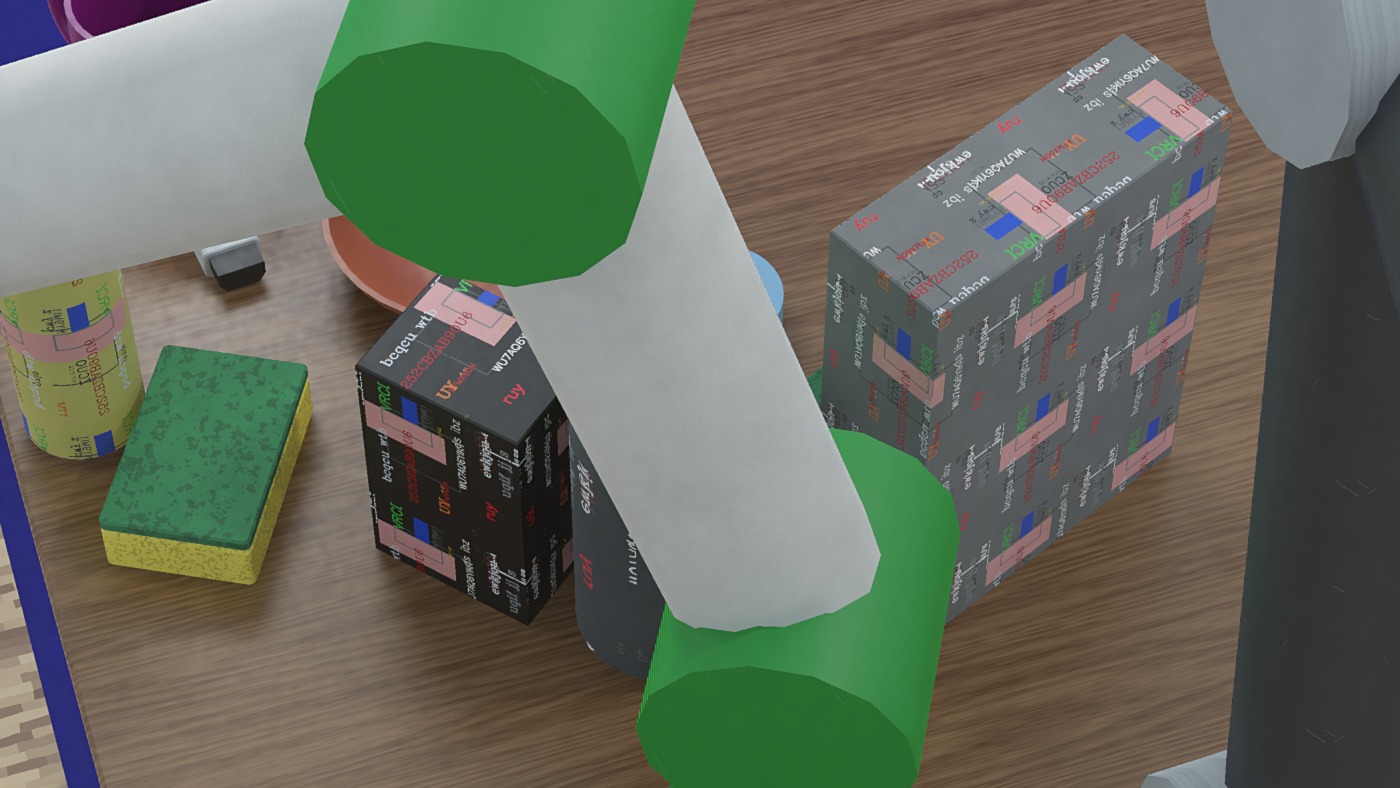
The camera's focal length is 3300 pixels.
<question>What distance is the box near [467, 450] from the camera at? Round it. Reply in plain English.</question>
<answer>It's 1.3 metres away.</answer>
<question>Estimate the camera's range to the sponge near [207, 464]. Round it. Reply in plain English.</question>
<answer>Somewhere near 1.4 metres.</answer>
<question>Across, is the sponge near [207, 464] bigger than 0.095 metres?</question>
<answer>no</answer>
